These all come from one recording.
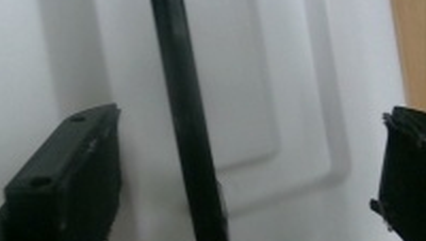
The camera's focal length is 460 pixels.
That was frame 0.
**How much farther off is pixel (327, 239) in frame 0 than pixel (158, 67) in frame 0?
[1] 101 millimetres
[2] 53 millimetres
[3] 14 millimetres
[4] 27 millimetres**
4

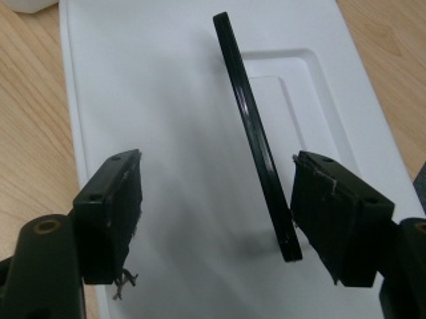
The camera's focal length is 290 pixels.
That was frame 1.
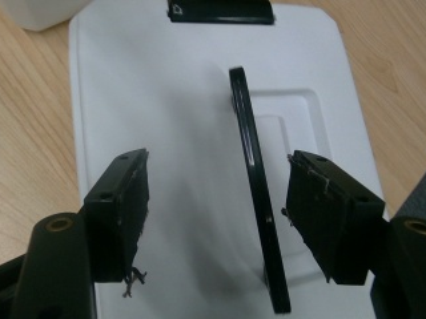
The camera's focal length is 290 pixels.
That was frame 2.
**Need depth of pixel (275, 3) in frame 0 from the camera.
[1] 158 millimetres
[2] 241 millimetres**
1

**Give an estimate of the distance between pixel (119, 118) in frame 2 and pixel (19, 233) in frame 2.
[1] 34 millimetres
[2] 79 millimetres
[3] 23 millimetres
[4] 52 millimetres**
2

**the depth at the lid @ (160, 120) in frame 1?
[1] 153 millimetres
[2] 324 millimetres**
1

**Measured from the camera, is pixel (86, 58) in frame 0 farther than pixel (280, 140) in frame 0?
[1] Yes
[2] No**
2

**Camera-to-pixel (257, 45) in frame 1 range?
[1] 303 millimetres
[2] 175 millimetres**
2

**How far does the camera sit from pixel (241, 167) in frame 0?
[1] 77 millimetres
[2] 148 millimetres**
2

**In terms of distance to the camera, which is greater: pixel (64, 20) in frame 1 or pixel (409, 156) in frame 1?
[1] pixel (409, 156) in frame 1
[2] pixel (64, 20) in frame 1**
1

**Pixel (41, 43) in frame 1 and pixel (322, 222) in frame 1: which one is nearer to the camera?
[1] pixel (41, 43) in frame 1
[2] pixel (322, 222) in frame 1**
2

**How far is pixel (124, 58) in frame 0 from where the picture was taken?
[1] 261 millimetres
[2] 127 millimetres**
2

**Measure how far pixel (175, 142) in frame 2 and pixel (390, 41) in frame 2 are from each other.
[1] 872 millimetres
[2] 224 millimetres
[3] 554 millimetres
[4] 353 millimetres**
2

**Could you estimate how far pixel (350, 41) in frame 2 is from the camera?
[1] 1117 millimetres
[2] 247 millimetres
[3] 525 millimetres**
2

